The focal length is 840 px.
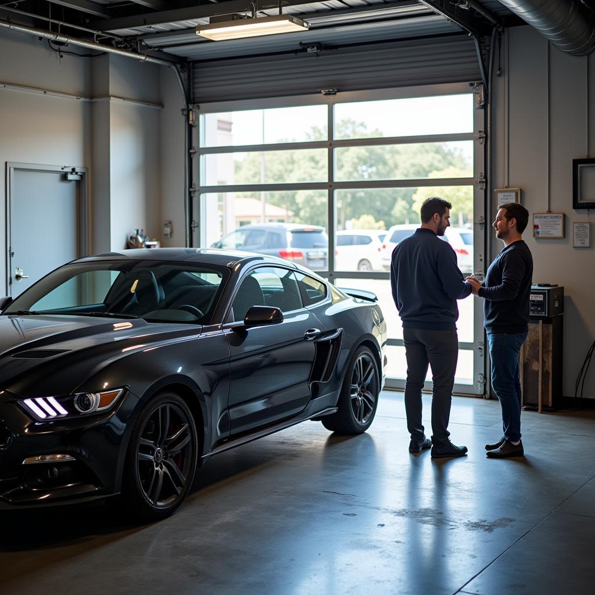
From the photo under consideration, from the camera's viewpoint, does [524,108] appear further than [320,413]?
Yes

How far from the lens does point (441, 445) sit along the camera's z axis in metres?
6.01

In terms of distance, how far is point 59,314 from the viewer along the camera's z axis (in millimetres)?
5168

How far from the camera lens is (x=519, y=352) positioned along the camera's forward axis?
5.92 m

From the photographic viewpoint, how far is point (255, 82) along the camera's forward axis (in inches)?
384

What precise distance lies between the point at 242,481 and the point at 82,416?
164 cm

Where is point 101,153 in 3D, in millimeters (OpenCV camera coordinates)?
(-2242, -1651, 9648)

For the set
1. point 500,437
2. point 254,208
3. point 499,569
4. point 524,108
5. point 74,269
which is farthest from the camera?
point 254,208

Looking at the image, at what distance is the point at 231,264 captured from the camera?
5.41m

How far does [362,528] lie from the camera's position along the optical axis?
175 inches

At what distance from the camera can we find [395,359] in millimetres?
9250

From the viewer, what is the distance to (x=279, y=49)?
945 centimetres

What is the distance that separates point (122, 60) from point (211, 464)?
575 cm

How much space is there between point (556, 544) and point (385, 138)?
565 cm

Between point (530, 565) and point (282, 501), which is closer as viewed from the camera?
point (530, 565)

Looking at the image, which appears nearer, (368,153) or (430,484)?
(430,484)

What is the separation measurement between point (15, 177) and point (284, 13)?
3244mm

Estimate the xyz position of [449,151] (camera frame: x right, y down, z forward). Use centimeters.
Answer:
(158, -152, 878)

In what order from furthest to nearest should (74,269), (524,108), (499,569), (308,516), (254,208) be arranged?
(254,208)
(524,108)
(74,269)
(308,516)
(499,569)

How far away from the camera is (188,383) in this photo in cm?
455

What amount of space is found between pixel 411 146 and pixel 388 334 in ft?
6.75

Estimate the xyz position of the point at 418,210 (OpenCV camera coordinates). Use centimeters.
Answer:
(128, -92, 894)

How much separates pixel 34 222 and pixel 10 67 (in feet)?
5.28
